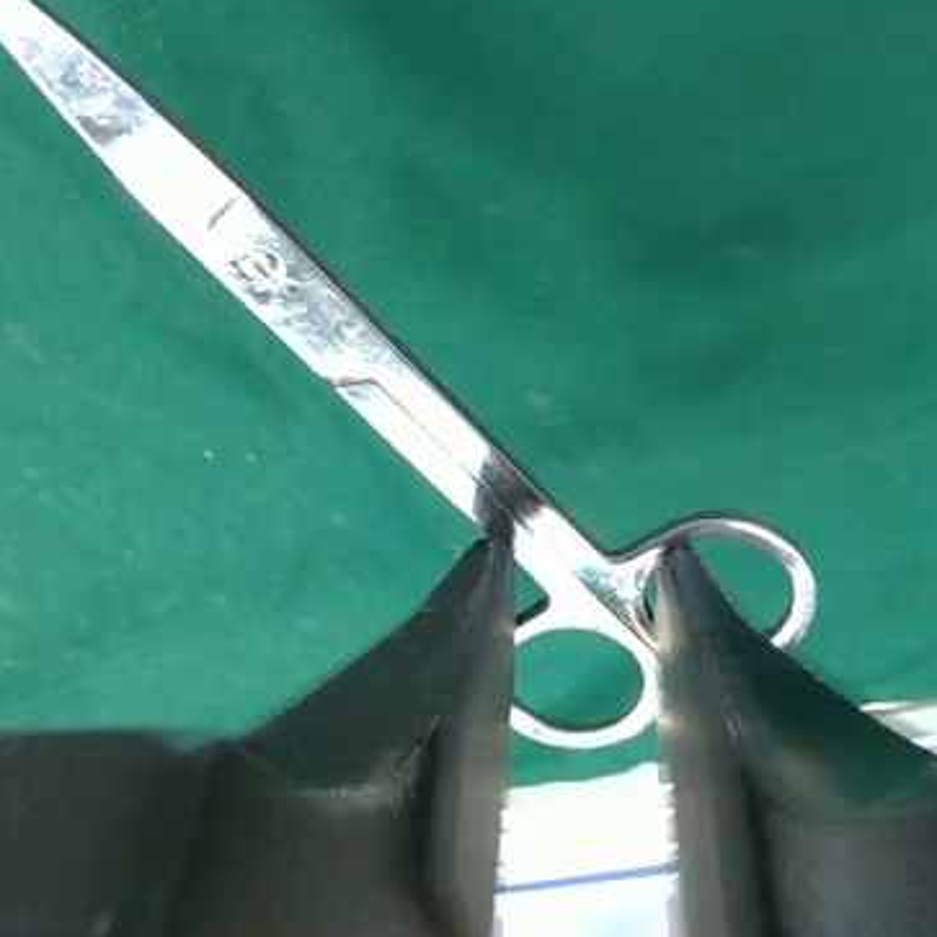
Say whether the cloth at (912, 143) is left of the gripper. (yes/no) no
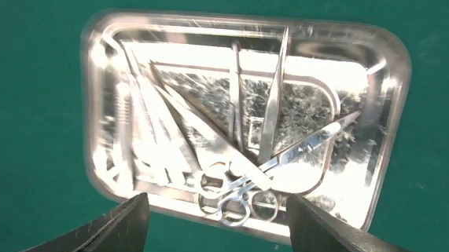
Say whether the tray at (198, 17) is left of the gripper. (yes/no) yes
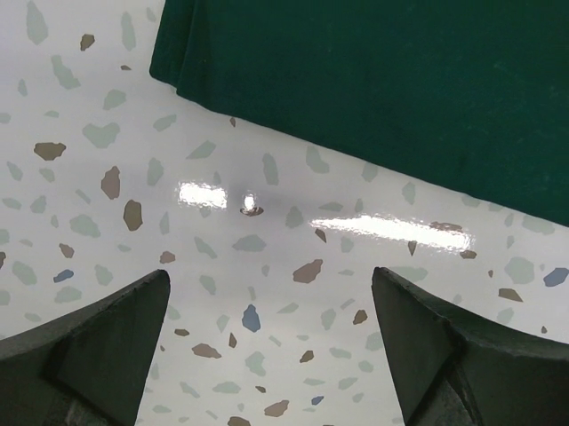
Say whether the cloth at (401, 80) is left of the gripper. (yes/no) no
